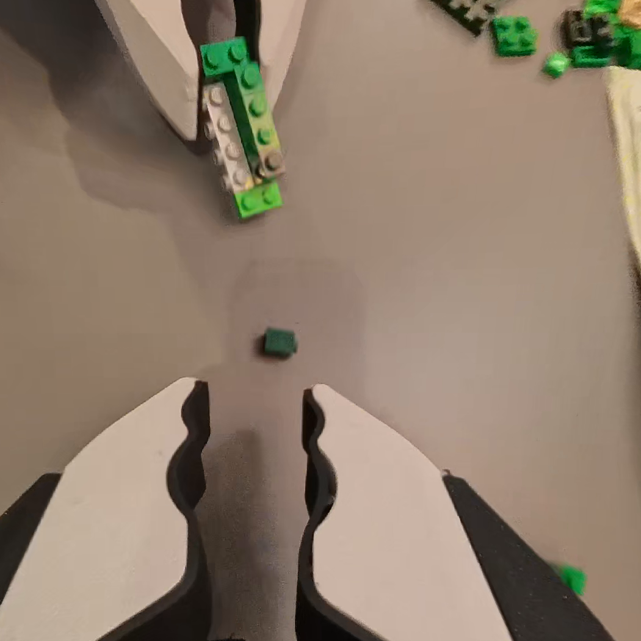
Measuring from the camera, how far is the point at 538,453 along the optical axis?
0.189m

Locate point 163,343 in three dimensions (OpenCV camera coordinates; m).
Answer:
(-0.054, 0.009, 0.164)

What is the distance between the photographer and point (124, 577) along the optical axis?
0.063 meters

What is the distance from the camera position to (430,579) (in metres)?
0.070

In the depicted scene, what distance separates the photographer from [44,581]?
0.061m

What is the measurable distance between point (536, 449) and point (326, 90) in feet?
0.523

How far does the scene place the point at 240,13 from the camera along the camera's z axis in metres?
0.174

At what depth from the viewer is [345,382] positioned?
0.178 metres

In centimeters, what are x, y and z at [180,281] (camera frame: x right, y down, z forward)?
(-5.0, -1.2, 17.3)

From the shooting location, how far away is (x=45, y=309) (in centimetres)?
15.7

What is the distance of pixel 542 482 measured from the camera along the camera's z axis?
18.5cm

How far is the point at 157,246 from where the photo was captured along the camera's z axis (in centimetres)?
17.6

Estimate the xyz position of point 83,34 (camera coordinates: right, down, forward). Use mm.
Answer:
(-89, -101, 196)
